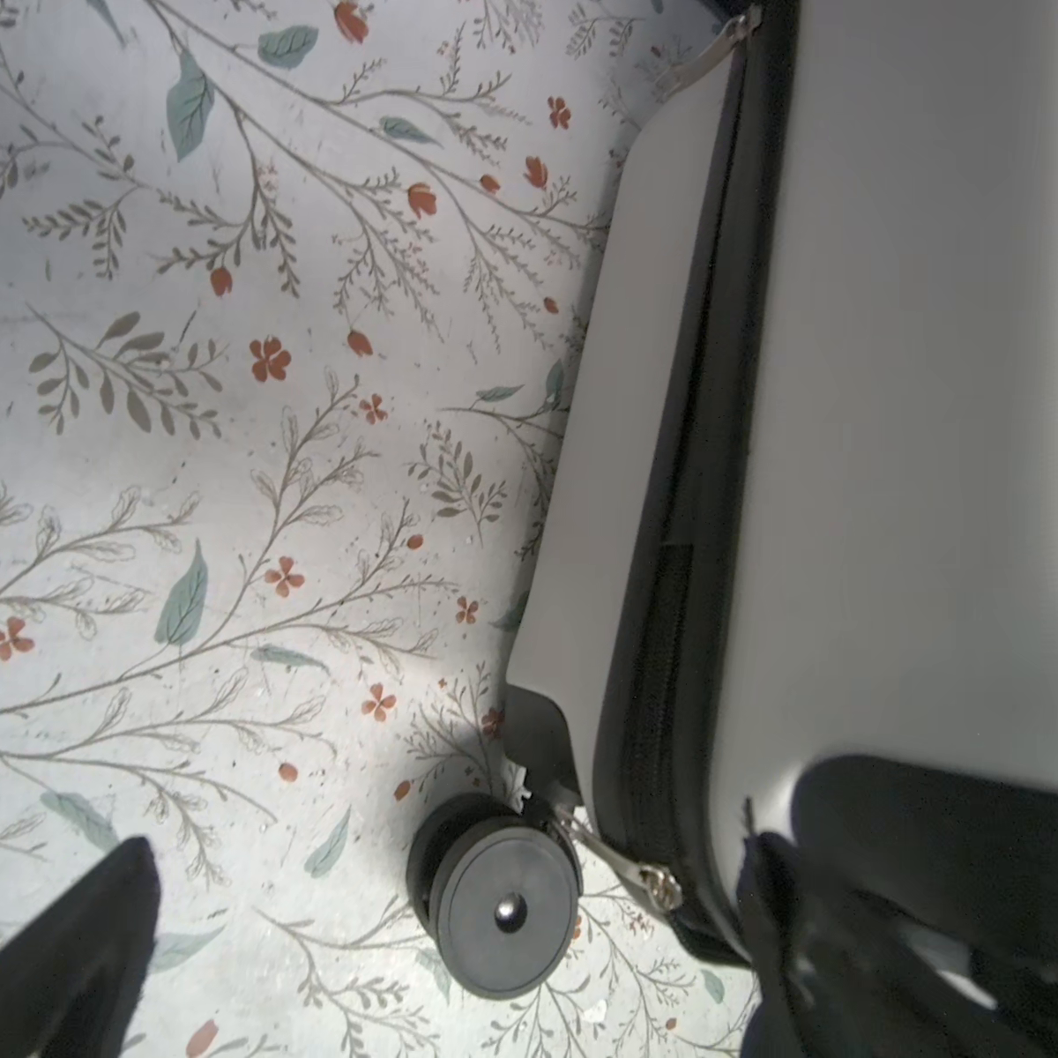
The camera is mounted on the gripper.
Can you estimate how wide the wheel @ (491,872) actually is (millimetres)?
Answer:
68 mm
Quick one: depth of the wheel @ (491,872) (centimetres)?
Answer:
22.0 cm
